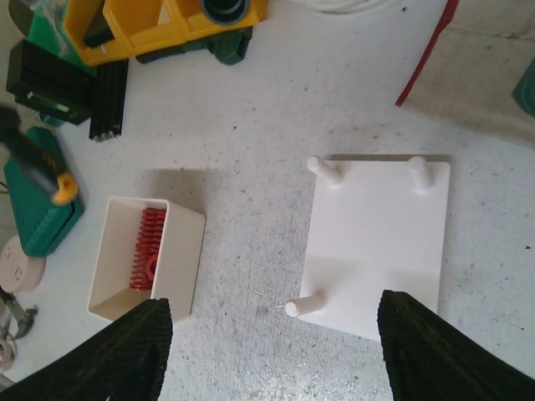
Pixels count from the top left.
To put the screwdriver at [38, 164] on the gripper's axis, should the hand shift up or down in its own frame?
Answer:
down
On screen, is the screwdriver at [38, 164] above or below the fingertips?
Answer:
above
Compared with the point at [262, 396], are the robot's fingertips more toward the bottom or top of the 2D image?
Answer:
top
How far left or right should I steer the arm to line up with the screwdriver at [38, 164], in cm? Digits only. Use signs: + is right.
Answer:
-21.5
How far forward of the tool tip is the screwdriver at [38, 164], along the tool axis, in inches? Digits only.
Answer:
8.1
